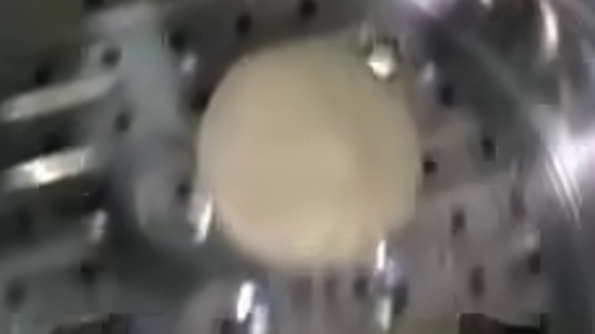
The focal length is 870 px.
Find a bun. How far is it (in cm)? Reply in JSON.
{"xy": [304, 157], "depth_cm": 26.8}
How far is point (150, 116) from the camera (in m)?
0.300
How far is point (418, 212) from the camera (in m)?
0.315
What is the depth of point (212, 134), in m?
0.283
